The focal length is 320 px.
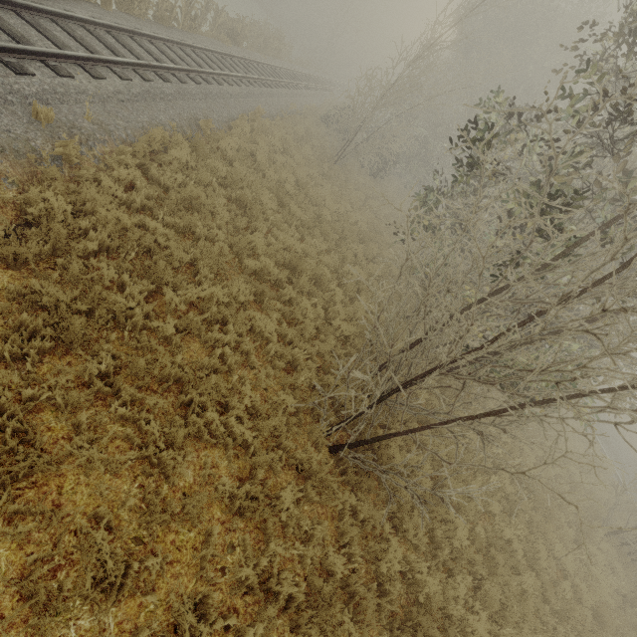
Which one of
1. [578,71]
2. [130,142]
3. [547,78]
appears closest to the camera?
[578,71]

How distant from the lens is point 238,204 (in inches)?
386

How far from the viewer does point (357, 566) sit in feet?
16.3

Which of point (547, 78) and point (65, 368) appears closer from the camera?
point (65, 368)

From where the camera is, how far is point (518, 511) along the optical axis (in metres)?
9.04

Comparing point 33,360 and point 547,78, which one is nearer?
point 33,360

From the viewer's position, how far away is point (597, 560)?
33.1ft

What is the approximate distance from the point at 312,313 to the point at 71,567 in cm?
609

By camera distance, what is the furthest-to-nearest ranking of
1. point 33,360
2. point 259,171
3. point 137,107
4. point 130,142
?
point 259,171, point 137,107, point 130,142, point 33,360

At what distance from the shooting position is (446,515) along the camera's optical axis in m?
6.58

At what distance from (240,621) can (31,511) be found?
2.77m

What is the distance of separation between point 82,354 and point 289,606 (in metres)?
4.40

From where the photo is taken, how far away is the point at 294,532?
4961 mm

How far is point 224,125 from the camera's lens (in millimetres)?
12078

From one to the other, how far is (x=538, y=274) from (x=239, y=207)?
7875mm

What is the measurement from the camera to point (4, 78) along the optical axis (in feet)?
19.3

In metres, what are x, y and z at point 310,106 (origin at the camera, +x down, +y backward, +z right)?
(-15.53, -23.39, -0.62)

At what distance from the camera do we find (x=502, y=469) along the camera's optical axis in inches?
165

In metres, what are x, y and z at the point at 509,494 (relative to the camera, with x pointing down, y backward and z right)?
(5.22, -9.47, 5.67)

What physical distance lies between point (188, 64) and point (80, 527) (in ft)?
49.8

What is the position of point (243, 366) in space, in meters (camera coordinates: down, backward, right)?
(0.96, -6.35, -1.50)

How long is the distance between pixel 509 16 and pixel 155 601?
32504 millimetres
